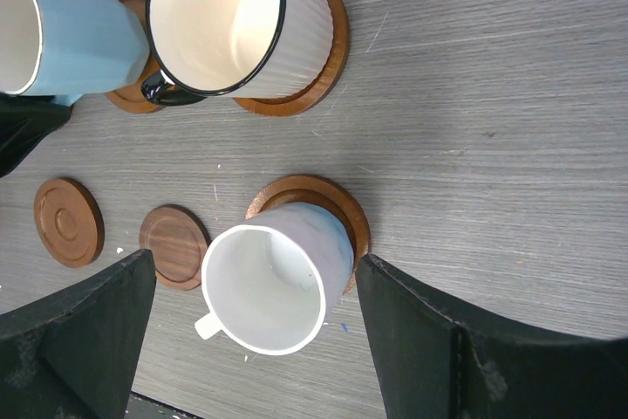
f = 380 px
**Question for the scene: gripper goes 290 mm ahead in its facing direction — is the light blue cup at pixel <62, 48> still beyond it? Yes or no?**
no

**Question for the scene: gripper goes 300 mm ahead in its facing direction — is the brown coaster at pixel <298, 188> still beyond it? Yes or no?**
no

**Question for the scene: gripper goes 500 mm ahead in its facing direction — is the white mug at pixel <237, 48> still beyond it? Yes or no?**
no

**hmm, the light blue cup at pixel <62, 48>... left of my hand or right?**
left

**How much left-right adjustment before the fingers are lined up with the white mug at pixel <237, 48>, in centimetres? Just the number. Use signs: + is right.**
-1.5

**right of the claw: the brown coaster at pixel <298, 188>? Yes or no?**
yes

